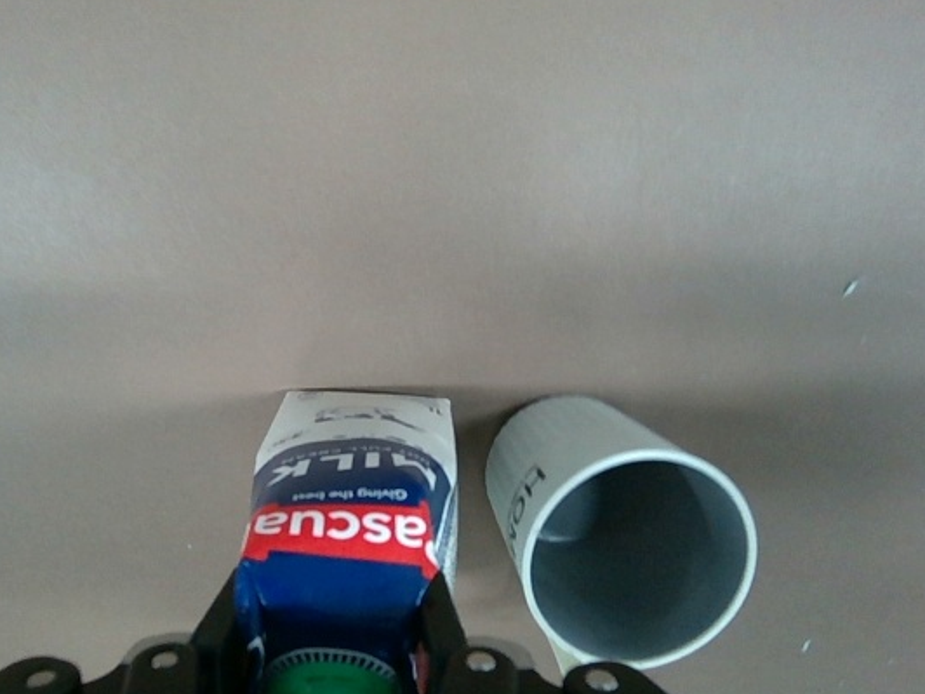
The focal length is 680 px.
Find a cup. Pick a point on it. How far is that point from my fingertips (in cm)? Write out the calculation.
Where the fingertips would meet: at (337, 632), depth ≈ 16.4 cm
Cup: at (630, 536), depth ≈ 30.8 cm
Ahead = object depth - fingertip depth = 30.8 - 16.4 = 14.4 cm
Right of the fingertips ≈ 12.6 cm
Down from the fingertips ≈ 1.1 cm
Straight-line distance = √(ahead² + right² + down²) = √(14.4² + 12.6² + 1.1²) = 19.2 cm
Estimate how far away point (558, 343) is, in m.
0.312
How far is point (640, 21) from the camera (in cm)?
28.4
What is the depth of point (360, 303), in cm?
30.7
